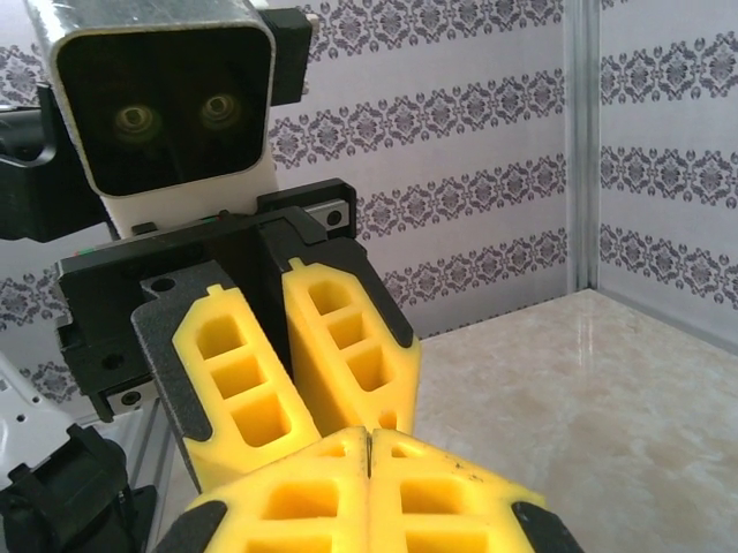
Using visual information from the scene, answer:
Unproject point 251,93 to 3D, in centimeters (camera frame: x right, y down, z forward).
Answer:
(-2.9, -4.7, 11.3)

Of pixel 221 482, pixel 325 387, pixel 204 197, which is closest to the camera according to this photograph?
pixel 221 482

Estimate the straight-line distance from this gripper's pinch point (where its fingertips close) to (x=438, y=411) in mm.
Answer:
495

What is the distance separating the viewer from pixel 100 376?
0.437 feet

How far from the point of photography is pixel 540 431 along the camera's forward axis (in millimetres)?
503

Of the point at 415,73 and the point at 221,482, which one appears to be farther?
the point at 415,73

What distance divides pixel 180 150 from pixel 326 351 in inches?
2.56

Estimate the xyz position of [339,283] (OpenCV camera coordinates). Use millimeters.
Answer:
(-8, 1, 125)

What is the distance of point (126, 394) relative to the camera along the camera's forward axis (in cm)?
14.7

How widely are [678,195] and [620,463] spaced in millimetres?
405

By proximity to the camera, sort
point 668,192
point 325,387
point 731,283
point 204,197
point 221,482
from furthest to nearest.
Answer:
point 668,192 > point 731,283 > point 204,197 > point 325,387 > point 221,482

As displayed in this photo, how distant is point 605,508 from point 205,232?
43.3cm

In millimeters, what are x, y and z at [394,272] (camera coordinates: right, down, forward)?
(43, -15, 763)

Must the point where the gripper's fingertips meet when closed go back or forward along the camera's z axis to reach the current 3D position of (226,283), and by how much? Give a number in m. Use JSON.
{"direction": "forward", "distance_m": 0.027}

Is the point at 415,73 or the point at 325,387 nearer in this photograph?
the point at 325,387

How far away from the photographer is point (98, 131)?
10.3 cm

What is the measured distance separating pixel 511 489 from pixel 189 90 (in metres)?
0.105

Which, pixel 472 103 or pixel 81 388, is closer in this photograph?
pixel 81 388

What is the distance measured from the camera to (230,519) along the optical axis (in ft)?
0.201

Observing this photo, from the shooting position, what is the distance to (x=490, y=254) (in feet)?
2.631

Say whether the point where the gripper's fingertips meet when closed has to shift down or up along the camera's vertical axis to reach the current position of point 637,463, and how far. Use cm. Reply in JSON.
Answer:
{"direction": "down", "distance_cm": 14.3}

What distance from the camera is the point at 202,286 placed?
0.388 ft

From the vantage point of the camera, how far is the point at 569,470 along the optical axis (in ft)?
1.465

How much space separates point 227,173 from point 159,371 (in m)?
0.062

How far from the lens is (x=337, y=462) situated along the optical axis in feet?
0.249

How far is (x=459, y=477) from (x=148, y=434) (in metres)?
0.667

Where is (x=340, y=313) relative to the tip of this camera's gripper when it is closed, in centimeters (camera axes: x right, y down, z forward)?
(-0.8, -2.7, 2.6)
